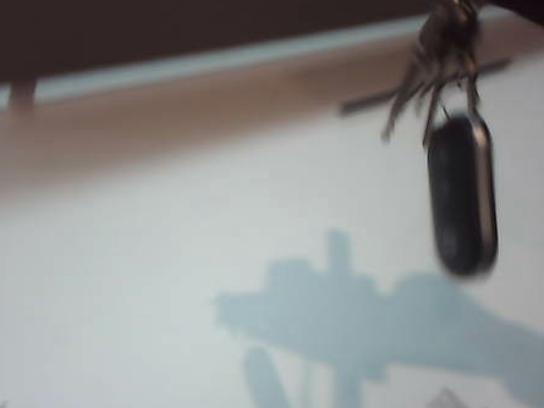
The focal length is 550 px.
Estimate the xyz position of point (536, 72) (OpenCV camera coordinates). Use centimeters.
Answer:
(41.1, -20.4, 87.2)

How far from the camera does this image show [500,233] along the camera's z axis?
22.05 inches

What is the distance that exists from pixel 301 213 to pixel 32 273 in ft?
0.77

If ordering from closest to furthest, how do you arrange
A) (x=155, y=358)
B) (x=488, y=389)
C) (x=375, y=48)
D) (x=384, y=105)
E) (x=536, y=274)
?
(x=155, y=358)
(x=488, y=389)
(x=536, y=274)
(x=384, y=105)
(x=375, y=48)

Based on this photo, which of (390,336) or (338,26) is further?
(338,26)

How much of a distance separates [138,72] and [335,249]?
316 millimetres

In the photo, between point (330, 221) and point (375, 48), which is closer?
point (330, 221)

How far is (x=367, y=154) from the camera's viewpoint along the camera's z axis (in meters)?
0.62

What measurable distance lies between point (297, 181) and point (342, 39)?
34.3 centimetres

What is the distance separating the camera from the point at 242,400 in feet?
1.22

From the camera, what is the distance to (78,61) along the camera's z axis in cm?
55.7

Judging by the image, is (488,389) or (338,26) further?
(338,26)

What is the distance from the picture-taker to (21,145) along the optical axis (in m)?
0.51

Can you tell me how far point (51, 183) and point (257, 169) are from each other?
190 mm

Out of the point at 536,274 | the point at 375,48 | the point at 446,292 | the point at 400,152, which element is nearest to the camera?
the point at 446,292

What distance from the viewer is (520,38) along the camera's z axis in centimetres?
96.5

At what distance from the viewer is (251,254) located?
1.543ft

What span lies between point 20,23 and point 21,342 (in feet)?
0.94

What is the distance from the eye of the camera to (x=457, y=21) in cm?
20.9

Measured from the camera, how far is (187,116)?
598mm

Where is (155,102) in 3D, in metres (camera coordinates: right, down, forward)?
(-0.125, -0.110, 0.605)

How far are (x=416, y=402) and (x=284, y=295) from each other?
0.13 metres

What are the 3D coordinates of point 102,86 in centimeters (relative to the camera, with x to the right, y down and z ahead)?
(-18.2, -12.6, 60.5)
